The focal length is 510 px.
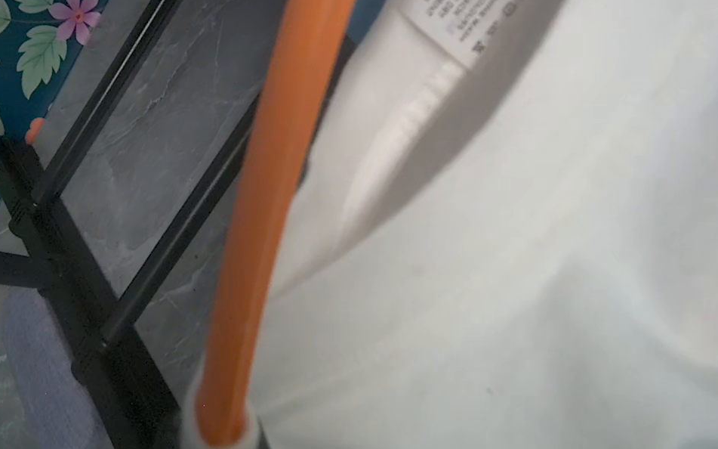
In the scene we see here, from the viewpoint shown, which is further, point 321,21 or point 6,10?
point 6,10

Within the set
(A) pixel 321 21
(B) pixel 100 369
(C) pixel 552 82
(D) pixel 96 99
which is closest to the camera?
(A) pixel 321 21

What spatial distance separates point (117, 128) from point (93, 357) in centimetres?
19.3

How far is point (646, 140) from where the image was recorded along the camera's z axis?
12.2 centimetres

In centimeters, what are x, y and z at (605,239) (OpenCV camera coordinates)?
(5.0, 0.2, 12.8)

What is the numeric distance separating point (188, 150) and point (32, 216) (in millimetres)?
157

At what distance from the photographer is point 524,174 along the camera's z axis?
0.118 meters

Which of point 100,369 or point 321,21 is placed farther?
point 100,369

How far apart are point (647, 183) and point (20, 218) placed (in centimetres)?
44.2

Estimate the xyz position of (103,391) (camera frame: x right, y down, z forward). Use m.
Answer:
(-0.168, 0.105, 0.319)

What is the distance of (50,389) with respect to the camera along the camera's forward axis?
342 millimetres

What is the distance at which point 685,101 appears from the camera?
4.74 inches

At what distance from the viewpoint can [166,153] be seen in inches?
15.35

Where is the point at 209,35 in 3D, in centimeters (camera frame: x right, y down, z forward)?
(-12.4, -14.8, 39.5)

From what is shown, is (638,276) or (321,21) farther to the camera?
(638,276)

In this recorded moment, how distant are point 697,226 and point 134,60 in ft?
1.314

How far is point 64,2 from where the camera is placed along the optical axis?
0.446 m

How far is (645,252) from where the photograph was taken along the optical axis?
0.129m

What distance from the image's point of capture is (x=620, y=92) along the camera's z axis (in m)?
0.118

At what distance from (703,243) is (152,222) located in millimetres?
343

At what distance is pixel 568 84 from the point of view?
4.54 inches

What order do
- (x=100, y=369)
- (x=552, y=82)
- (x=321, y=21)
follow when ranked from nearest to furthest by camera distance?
(x=321, y=21) < (x=552, y=82) < (x=100, y=369)

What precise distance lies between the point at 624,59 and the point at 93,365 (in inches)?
13.34
